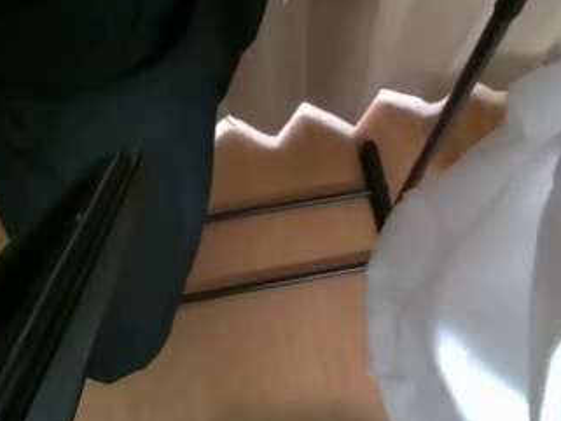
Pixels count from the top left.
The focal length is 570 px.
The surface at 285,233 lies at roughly 50.0 inches from the camera.
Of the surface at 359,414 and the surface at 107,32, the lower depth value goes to the surface at 107,32.
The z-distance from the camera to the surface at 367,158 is 51.6 inches.
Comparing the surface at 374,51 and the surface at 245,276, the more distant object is the surface at 245,276.
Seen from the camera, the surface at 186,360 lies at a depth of 46.1 inches.
